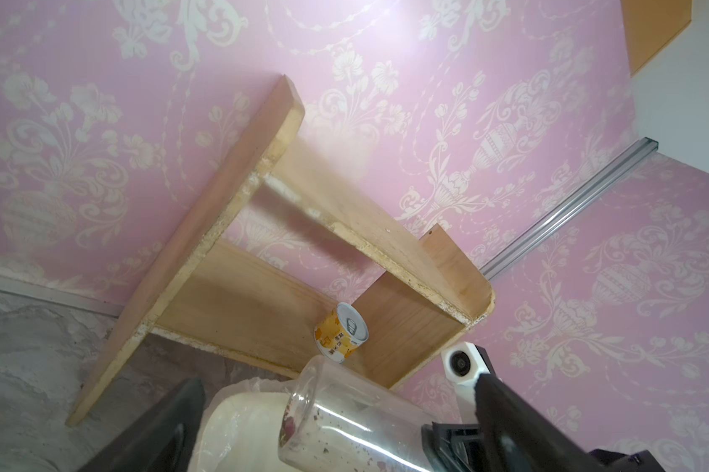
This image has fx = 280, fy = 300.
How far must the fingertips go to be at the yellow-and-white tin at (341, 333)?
About 38.2 cm.
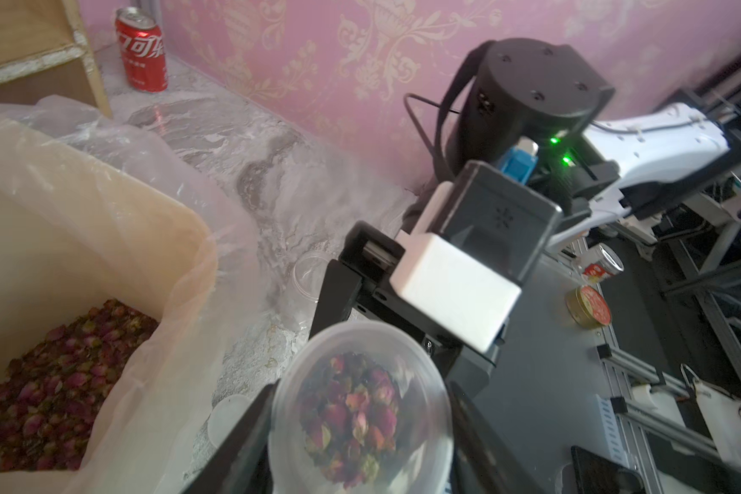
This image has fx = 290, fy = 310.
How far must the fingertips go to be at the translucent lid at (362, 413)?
About 1.4 cm.
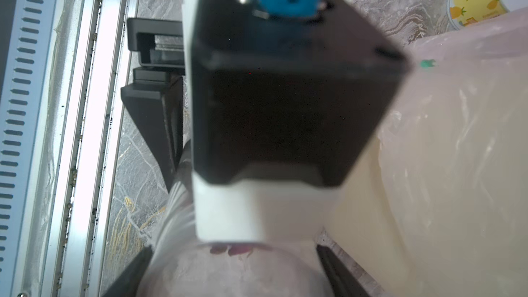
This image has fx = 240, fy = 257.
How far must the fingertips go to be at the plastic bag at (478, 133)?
About 13.6 cm.
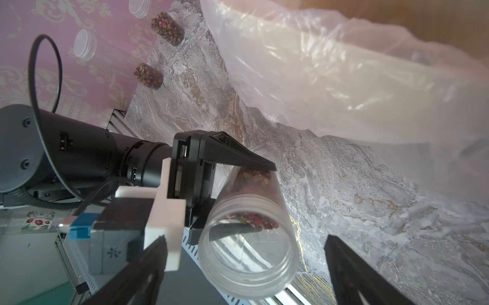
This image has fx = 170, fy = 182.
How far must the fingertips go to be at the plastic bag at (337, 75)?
About 9.2 cm.
